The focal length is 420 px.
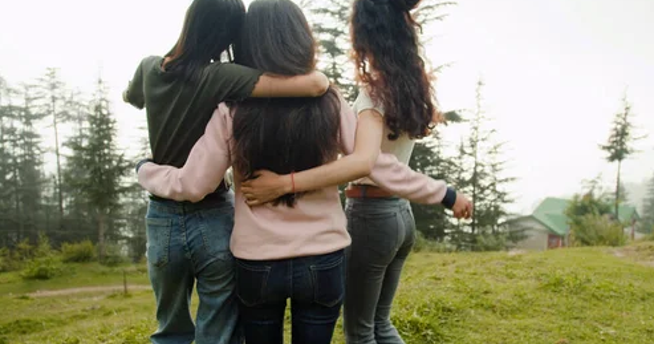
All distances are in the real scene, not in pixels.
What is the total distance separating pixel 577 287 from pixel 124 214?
91.6 ft

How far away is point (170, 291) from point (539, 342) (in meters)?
2.99

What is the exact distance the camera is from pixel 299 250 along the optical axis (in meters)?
1.45

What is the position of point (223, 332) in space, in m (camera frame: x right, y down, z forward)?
(-0.40, 0.62, 1.65)

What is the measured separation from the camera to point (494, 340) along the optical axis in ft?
11.1

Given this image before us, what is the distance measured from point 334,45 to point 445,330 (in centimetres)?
1256

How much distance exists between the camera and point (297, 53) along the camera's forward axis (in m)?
1.47

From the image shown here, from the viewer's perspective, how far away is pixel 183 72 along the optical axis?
4.94 ft

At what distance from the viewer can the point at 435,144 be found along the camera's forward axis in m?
17.2

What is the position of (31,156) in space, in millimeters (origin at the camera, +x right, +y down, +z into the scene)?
(-22508, -1242, 32213)

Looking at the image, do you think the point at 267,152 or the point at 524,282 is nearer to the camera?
the point at 267,152

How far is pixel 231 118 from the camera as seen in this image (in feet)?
4.78

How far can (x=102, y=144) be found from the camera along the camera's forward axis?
2103 centimetres

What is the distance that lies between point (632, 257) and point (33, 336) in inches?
392

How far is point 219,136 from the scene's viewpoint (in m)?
1.45

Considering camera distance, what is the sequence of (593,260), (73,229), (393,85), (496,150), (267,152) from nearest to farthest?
(267,152) → (393,85) → (593,260) → (496,150) → (73,229)

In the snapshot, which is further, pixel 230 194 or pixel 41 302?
pixel 41 302

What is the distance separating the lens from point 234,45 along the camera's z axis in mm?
1624

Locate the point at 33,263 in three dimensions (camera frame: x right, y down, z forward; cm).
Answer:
(-1130, 351, 1646)

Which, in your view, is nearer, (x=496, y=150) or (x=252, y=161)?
(x=252, y=161)

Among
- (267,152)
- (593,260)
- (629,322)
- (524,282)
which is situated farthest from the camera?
(593,260)

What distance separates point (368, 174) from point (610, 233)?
39.8 ft

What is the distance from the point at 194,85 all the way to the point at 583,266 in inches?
252
